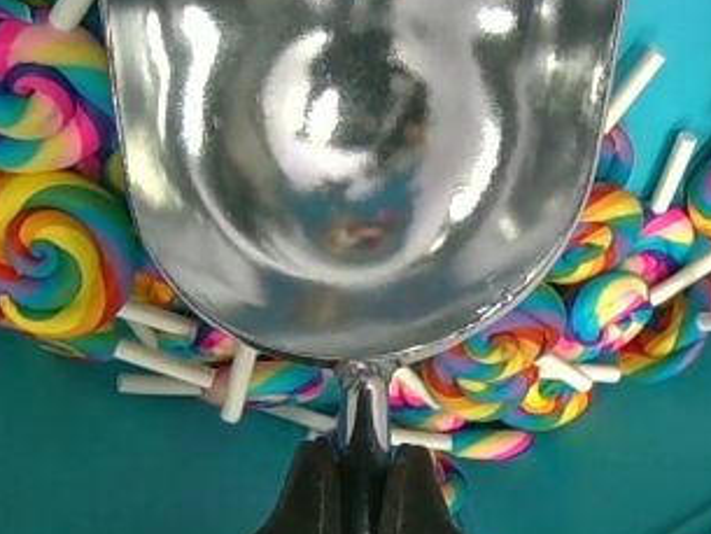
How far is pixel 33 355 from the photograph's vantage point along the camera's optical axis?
0.583ft

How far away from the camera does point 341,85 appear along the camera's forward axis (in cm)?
11.4

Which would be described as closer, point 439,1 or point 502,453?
point 439,1

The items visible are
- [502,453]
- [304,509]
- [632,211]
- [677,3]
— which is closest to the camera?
[304,509]

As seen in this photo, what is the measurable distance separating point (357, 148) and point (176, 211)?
0.082ft

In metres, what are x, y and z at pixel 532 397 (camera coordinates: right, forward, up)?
(0.039, 0.197, -0.029)

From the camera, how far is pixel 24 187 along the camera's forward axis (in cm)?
15.4

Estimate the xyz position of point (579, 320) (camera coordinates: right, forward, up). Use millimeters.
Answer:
(46, 186, -11)

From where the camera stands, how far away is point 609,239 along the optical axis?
179mm

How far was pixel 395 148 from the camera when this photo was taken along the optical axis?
0.116m

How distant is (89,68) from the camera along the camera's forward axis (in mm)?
141

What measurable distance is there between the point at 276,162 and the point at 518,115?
0.103 feet

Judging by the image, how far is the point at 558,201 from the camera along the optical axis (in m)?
0.124

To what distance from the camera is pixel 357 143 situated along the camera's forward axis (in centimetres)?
11.6

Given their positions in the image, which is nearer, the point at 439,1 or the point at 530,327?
the point at 439,1

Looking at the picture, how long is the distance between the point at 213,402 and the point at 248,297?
0.220 feet

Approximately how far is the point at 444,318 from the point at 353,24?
1.58 inches

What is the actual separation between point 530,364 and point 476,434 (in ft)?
0.071

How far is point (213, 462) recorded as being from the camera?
18.0 cm

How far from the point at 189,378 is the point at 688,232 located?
104 mm

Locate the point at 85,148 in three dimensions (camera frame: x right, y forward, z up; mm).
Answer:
(-43, 150, 19)

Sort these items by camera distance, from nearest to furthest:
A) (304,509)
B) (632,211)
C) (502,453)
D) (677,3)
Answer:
(304,509)
(677,3)
(632,211)
(502,453)

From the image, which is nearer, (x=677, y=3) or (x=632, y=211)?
(x=677, y=3)
